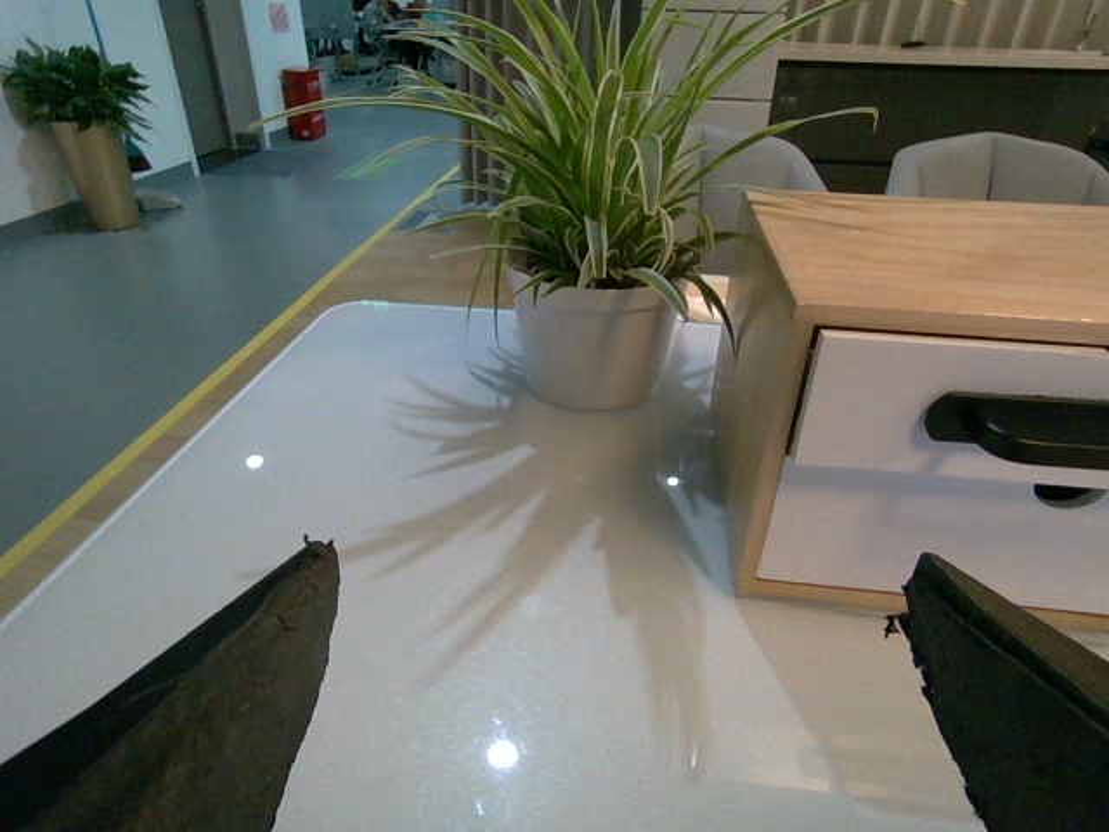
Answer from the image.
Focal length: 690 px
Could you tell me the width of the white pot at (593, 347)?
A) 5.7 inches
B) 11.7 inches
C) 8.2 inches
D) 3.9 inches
A)
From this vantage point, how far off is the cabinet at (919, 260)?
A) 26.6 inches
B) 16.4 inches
B)
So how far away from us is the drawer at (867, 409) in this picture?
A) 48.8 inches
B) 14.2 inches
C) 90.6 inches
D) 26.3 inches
B)
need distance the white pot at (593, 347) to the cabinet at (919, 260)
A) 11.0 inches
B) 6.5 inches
A)
